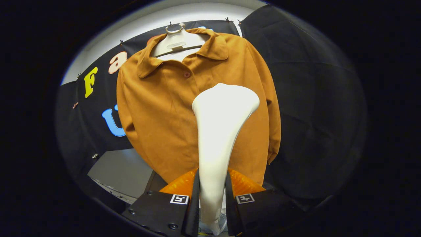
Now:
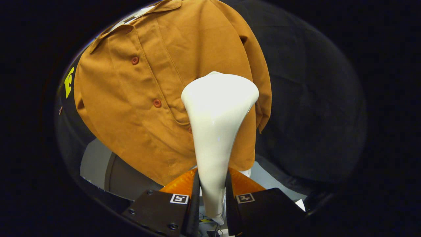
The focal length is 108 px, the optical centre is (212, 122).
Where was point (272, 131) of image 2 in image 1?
[280, 162]
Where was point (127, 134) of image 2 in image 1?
[178, 163]
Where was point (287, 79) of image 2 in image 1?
[297, 118]
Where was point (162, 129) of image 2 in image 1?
hidden
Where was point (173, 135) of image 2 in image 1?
hidden
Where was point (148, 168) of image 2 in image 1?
hidden
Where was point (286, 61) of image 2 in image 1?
[297, 101]
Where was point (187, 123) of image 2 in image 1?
hidden
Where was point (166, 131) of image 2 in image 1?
hidden
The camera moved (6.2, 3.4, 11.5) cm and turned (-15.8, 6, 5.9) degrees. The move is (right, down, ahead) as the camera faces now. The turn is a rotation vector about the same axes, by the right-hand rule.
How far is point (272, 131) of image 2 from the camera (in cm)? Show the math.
Match in image 1: (280, 162)
Lens distortion: too large to triangulate
Estimated depth ≈ 64.9 cm
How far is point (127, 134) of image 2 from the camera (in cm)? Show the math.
Match in image 1: (178, 163)
Lens distortion: too large to triangulate
Estimated depth ≈ 16.7 cm
